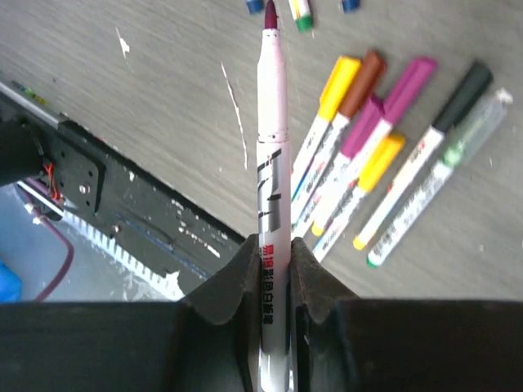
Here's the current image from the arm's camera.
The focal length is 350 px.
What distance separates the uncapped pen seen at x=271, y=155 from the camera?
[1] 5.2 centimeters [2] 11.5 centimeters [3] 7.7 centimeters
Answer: [2]
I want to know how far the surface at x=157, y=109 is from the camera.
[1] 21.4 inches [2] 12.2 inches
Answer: [2]
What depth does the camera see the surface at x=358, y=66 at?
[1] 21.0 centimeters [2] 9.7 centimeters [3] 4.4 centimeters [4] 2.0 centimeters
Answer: [1]
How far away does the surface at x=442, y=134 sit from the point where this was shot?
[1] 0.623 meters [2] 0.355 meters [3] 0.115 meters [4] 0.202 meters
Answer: [4]
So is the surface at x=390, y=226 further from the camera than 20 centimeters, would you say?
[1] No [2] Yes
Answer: [2]
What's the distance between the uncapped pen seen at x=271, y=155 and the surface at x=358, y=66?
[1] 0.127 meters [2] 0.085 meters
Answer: [1]
